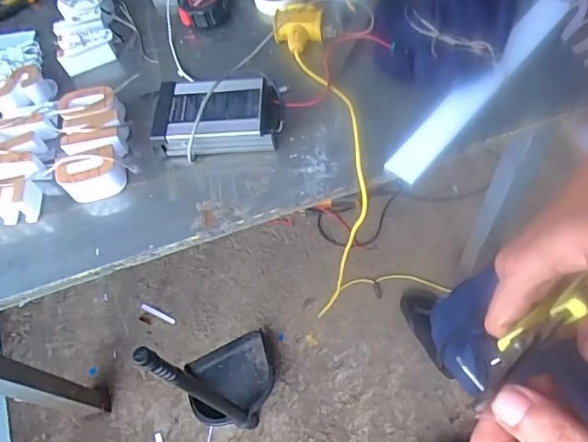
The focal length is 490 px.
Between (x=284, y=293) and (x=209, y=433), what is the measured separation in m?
0.42

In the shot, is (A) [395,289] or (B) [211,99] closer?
(B) [211,99]

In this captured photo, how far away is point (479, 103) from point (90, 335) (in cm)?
130.4

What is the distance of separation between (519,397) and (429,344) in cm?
111.7

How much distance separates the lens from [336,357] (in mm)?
1318

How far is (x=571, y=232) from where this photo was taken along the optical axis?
266 millimetres

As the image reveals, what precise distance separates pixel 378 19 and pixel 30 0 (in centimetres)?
73.3

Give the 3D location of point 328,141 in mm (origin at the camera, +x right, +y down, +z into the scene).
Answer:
(53, -119, 731)

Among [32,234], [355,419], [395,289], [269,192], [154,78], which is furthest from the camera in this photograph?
[395,289]

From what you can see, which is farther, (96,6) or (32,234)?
(96,6)

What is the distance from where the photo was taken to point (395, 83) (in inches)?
30.17

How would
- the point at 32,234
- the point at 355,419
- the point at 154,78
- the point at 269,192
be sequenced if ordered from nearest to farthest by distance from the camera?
the point at 269,192
the point at 32,234
the point at 154,78
the point at 355,419

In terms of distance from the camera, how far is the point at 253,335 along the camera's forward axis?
1.40 meters

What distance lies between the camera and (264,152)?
74.6cm

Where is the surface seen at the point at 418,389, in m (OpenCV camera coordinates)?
(0.326, 0.441, 1.247)

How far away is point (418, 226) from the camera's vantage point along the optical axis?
1467 mm

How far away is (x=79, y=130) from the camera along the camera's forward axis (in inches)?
29.68

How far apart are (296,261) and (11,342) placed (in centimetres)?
84.6

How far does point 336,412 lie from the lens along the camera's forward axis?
4.141 ft

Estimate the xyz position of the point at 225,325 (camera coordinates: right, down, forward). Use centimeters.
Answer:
(-19.7, 30.1, 142.0)

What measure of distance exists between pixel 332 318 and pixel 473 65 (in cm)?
84.6

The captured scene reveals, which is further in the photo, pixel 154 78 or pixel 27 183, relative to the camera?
pixel 154 78

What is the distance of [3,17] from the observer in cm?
101.7
